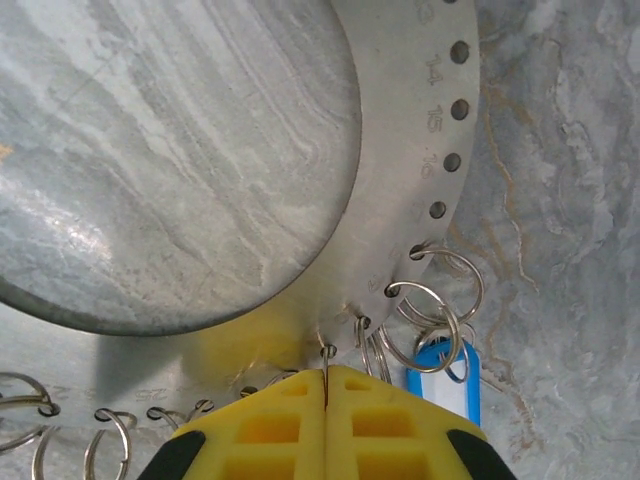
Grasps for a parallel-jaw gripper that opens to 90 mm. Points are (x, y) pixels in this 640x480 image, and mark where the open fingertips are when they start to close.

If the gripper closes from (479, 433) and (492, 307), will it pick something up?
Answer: No

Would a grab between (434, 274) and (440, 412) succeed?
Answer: Yes

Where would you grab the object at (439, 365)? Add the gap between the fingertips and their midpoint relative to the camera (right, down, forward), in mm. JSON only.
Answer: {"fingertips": [[366, 427], [502, 269]], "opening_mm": 61, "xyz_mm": [31, 32, 111]}

